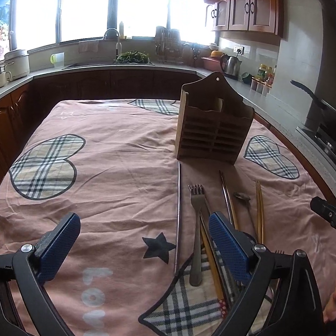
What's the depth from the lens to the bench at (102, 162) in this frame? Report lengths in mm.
307 mm
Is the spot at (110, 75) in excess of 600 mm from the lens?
Yes
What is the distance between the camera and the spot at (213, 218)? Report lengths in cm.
11.0 cm
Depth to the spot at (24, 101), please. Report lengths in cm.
90.0 cm
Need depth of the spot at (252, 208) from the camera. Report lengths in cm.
27.7 cm
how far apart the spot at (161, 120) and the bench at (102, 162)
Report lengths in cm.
24.2 cm
